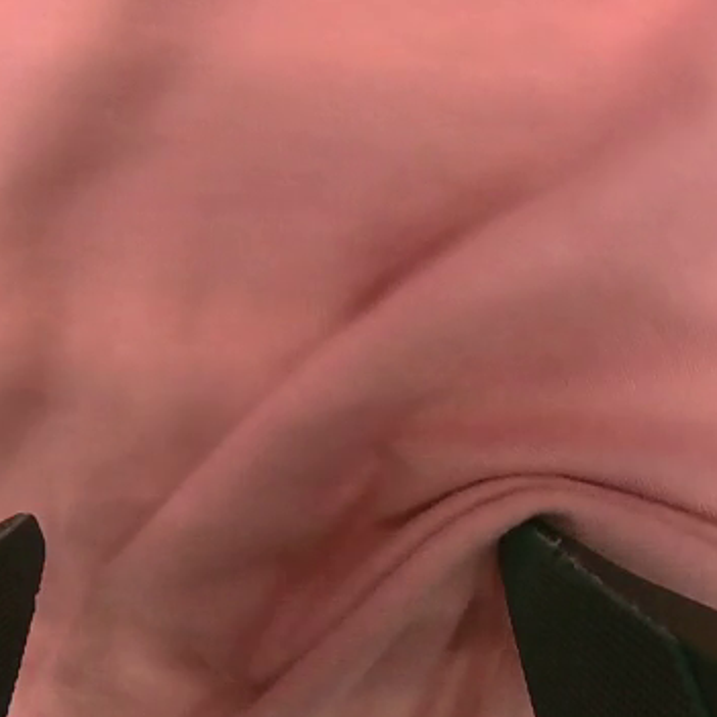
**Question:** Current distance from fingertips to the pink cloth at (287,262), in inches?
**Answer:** Close to 1.9 in.

